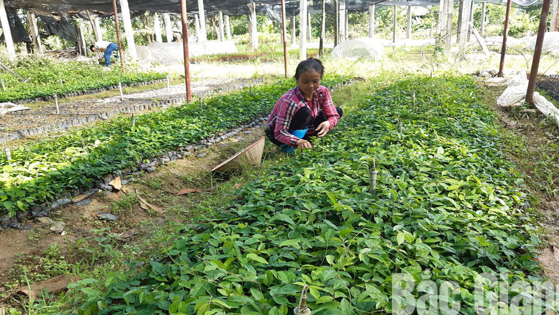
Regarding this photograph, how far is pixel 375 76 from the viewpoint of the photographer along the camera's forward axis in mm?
11849

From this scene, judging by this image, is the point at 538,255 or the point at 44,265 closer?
the point at 538,255

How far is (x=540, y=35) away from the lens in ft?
21.8

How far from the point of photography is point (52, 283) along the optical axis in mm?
2932

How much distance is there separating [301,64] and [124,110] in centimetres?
521

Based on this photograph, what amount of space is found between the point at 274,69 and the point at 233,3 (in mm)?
7563

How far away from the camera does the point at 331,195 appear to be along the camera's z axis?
252 cm

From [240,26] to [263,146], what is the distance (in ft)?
144

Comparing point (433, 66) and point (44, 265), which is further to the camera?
point (433, 66)

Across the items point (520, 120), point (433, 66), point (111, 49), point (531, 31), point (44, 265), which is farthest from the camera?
point (531, 31)

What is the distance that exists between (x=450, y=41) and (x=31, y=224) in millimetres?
14737

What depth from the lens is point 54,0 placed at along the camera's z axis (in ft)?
50.0

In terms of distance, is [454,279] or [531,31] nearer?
[454,279]

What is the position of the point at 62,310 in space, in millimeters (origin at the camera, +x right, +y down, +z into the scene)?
(-1260, 890, 2334)

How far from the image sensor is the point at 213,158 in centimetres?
573

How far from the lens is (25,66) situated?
13.1m

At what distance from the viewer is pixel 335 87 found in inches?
419

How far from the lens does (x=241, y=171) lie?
476 cm

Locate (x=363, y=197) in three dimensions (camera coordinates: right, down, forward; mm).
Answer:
(550, 264, 2652)

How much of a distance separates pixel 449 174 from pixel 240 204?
161 cm

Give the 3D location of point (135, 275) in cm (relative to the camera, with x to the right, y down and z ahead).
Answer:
(-79, 65, 220)

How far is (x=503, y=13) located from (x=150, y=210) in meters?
40.4

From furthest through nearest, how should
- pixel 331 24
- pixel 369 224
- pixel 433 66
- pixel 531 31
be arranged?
1. pixel 331 24
2. pixel 531 31
3. pixel 433 66
4. pixel 369 224
